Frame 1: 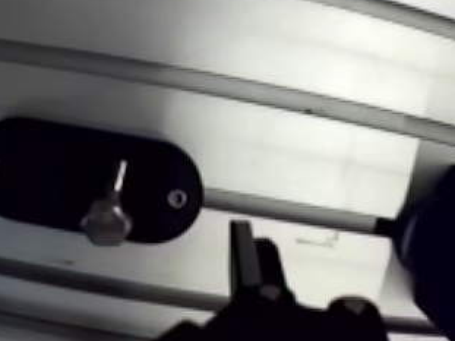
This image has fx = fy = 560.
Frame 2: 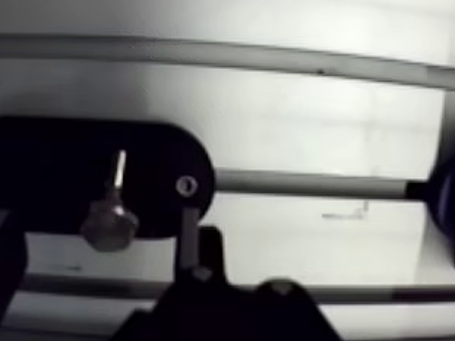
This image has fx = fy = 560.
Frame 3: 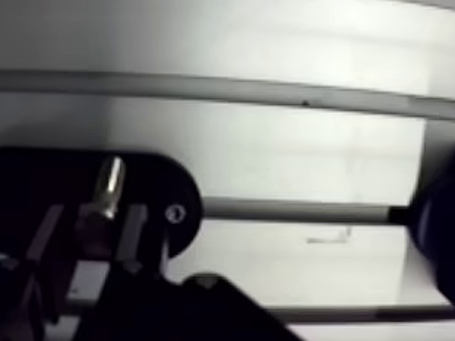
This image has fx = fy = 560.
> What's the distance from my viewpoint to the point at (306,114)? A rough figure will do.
about 0.23 m
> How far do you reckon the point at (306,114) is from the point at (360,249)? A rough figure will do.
about 0.07 m
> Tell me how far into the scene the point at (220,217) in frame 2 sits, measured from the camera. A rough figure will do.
about 0.23 m
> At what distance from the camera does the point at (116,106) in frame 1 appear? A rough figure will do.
about 0.24 m
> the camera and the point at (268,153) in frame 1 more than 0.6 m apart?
no
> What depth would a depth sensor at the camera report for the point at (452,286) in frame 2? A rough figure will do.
about 0.26 m
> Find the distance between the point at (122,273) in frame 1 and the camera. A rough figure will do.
about 0.25 m
